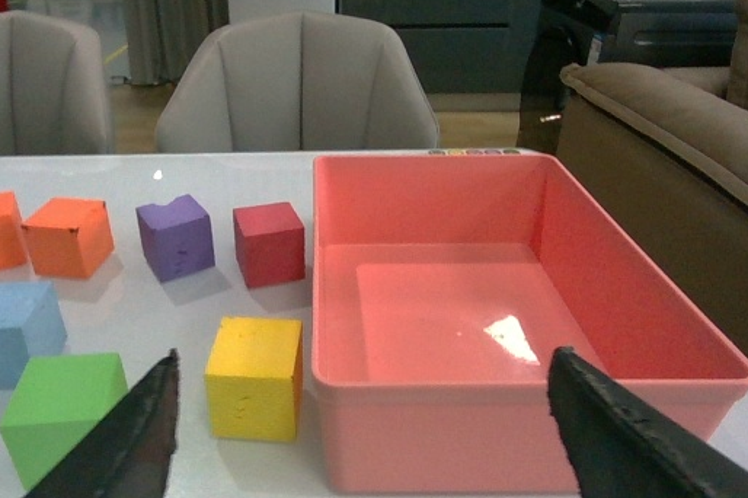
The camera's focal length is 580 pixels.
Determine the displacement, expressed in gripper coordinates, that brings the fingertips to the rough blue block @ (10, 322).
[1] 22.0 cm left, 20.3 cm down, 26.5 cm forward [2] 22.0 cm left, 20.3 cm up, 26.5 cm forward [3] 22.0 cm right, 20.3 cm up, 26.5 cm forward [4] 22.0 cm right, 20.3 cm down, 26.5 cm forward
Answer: [1] 22.0 cm left, 20.3 cm down, 26.5 cm forward
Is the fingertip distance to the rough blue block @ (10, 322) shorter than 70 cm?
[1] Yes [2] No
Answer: [1] Yes
